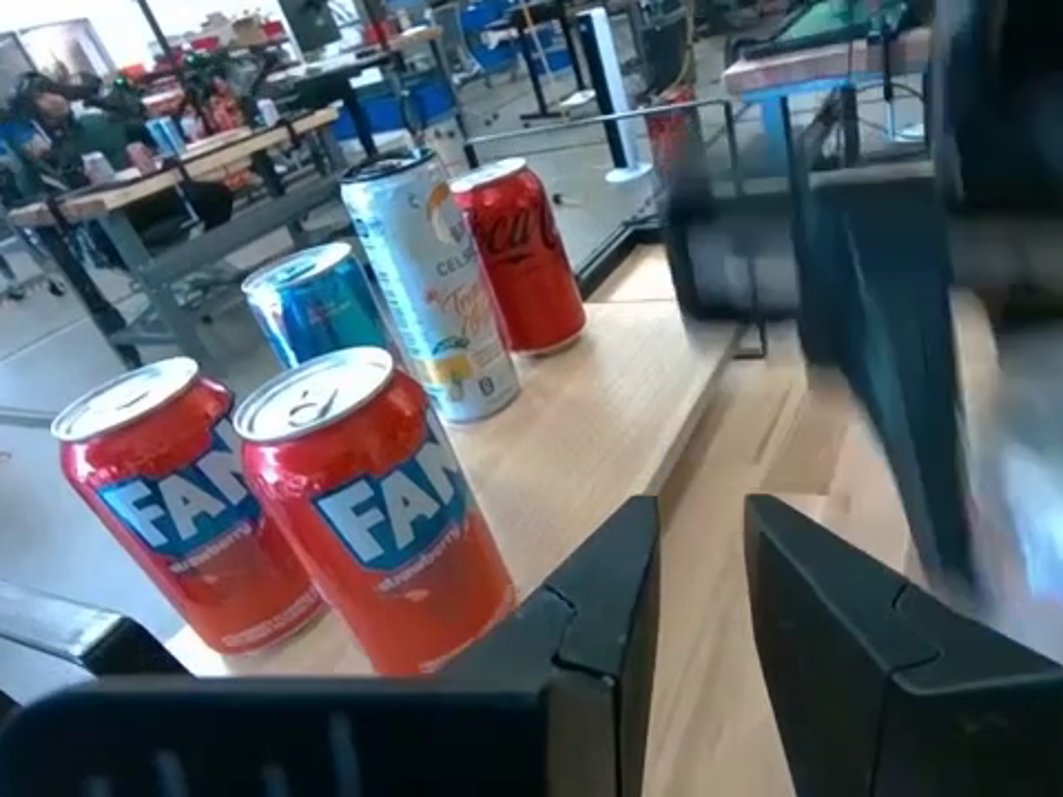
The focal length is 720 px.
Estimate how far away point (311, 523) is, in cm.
22.7
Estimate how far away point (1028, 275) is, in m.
0.15
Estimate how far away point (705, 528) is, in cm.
38.2
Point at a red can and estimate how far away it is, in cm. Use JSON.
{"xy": [145, 435], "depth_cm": 25.8}
